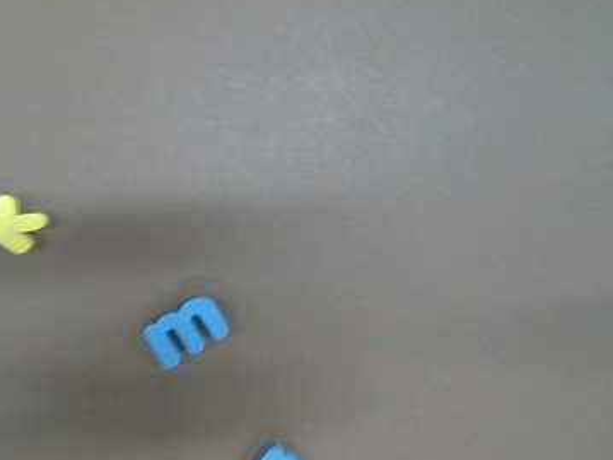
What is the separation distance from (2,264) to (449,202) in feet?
0.72

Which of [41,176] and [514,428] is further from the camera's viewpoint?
[514,428]

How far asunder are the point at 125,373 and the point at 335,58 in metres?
0.18

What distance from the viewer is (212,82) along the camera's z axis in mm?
313

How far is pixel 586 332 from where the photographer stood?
0.35 meters

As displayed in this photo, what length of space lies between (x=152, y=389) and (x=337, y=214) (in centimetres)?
12.5

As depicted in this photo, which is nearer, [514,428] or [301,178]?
[301,178]

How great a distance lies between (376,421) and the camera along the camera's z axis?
0.34m

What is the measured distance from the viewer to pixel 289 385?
0.33 metres

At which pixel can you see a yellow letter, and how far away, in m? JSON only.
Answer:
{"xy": [5, 221], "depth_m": 0.296}

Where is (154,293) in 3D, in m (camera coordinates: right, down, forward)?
(-0.074, 0.031, 0.316)

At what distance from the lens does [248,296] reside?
0.32 m

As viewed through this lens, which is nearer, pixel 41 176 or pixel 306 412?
pixel 41 176

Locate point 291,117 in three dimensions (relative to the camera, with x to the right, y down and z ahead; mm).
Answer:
(-8, -54, 320)

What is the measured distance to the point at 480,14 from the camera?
12.96 inches

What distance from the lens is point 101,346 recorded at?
31.4 centimetres

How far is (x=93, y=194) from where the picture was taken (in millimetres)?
309

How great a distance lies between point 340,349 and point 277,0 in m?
0.17
